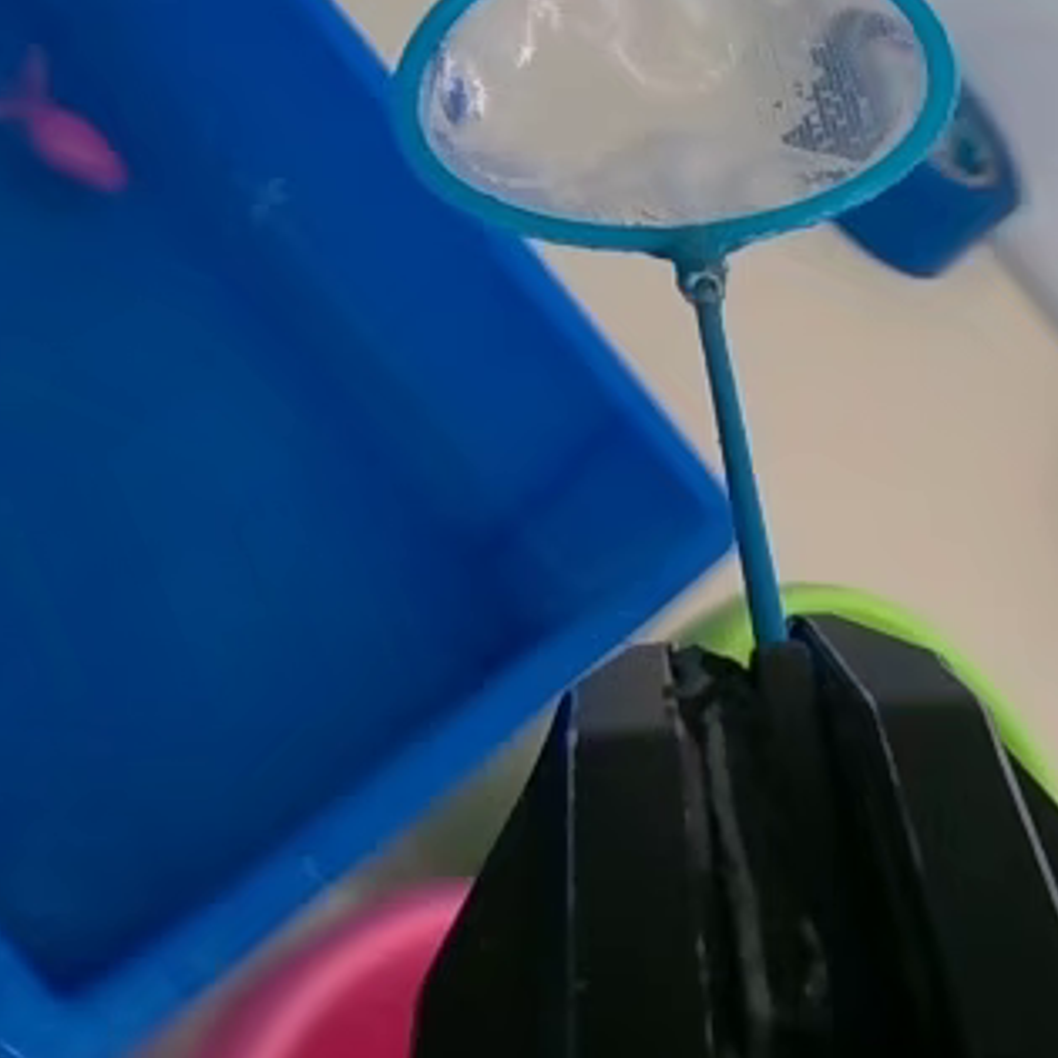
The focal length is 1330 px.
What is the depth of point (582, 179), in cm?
18.3
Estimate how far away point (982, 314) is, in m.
0.61
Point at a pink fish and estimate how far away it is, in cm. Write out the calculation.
Pixel: (65, 139)
Edge pixels: (10, 90), (99, 190)
Size in the image = √((99 − 10)² + (190 − 90)²) = 134 px
Physical size ≈ 3.2 cm
Distance = focal length × physical size / size in the image = 1330 × 3.2 / 134 = 31.8 cm
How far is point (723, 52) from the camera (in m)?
0.19
